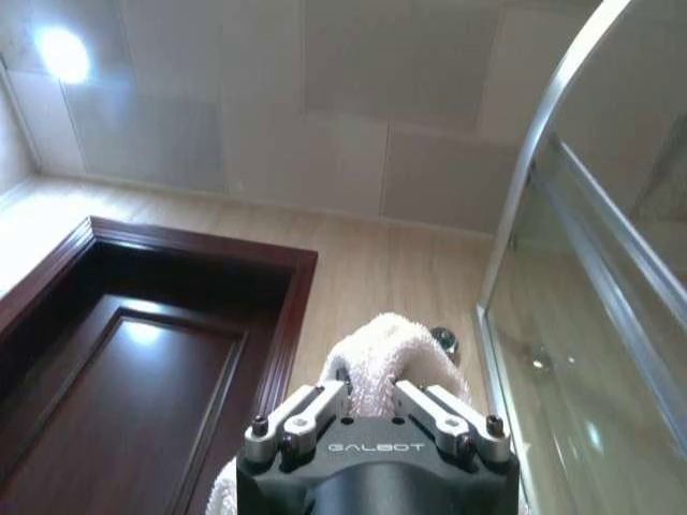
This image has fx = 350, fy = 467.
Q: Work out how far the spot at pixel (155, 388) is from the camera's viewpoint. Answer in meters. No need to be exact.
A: approximately 1.02 m
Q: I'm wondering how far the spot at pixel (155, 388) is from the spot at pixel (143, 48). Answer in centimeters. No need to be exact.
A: approximately 90 cm
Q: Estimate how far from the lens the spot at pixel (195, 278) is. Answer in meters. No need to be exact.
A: approximately 1.25 m
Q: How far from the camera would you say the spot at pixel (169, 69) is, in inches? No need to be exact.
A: approximately 50 in
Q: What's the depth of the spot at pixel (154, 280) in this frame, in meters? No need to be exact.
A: approximately 1.27 m
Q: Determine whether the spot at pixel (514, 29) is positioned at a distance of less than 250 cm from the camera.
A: yep
